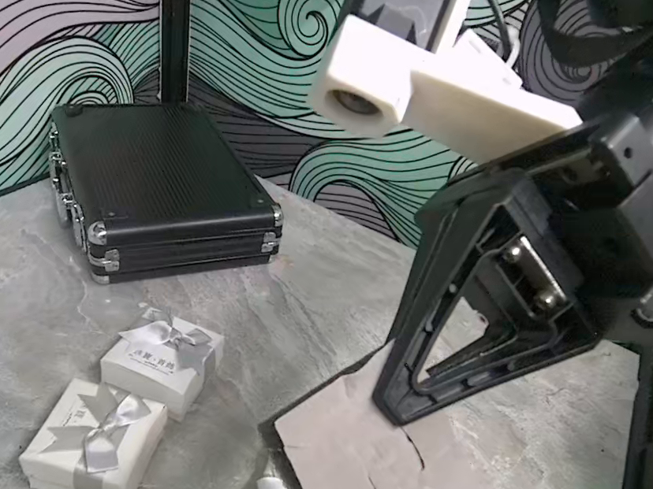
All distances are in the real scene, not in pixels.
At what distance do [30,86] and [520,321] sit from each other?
671 mm

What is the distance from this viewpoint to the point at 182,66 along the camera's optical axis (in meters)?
0.848

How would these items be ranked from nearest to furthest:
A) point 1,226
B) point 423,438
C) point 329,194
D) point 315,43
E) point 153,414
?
point 423,438 < point 153,414 < point 1,226 < point 315,43 < point 329,194

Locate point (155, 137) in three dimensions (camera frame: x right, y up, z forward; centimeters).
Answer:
(-21.3, 11.9, 66.6)

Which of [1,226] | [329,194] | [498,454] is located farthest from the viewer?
[329,194]

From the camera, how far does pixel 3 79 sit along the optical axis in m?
0.633

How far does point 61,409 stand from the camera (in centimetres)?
34.8

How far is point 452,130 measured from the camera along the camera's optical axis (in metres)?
0.214

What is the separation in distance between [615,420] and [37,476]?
514 mm

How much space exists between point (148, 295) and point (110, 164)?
159mm

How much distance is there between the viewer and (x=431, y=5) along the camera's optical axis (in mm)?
195

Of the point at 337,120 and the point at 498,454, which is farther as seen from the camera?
the point at 498,454

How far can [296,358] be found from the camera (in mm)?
497

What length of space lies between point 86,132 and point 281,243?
266 mm

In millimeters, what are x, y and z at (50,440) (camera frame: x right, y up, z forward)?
(-186, -123, 328)

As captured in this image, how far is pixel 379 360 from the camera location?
0.621ft

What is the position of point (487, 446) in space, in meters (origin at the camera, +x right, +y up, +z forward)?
(0.140, -0.167, 0.459)

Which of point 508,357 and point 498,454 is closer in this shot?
point 508,357

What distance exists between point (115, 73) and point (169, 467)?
0.587 m

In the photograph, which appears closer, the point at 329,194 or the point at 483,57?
the point at 483,57

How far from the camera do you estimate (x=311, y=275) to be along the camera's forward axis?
0.610 metres

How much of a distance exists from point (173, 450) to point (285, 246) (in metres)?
0.308

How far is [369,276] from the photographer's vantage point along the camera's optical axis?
2.083 ft
